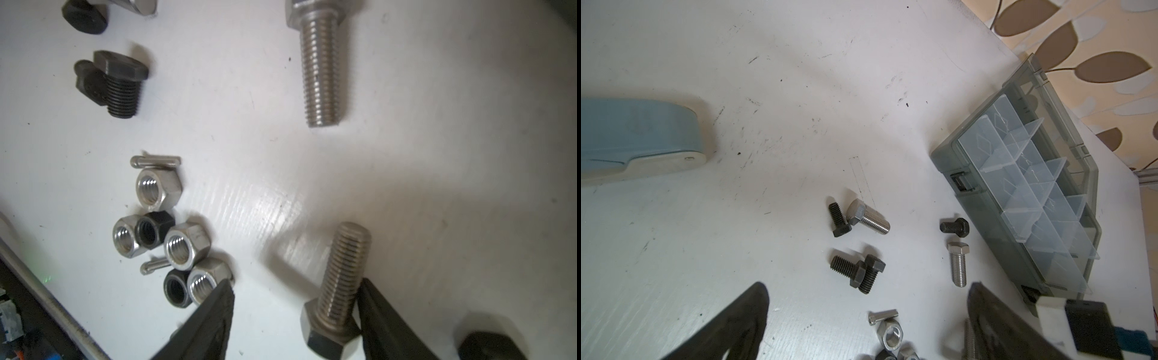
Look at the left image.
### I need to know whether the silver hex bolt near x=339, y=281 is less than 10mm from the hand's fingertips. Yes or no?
no

